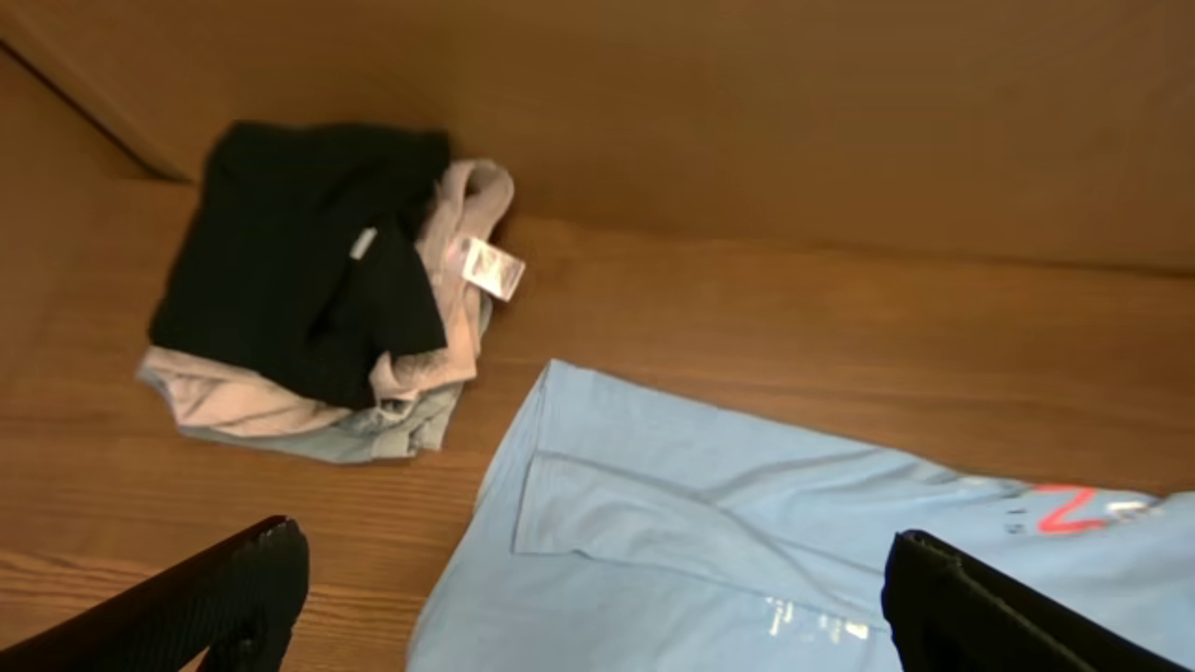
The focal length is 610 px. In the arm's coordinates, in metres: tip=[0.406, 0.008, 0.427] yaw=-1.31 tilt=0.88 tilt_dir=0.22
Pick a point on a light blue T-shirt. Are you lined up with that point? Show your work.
Light blue T-shirt: at (678, 540)
Going straight down, the gripper lands at: (568, 598)
Error right in the picture ≈ 0.092 m
Error up in the picture ≈ 0.046 m
Picture right, in the arm's axes = (cos(yaw), sin(yaw)) = (cos(-1.31), sin(-1.31)) = (0.258, -0.966)
Picture up, in the arm's axes = (-sin(yaw), cos(yaw)) = (0.966, 0.258)
Move = error right · picture right + error up · picture up = 0.092 · (0.258, -0.966) + 0.046 · (0.966, 0.258) = (0.068, -0.077) m
Goal = tip + move = (0.406, 0.008) + (0.068, -0.077) = (0.474, -0.069) m
Length of the move = √(0.068² + (-0.077)²) = 0.103 m
Lined up (within 0.02 m)? 0.103 ≥ 0.02, so no
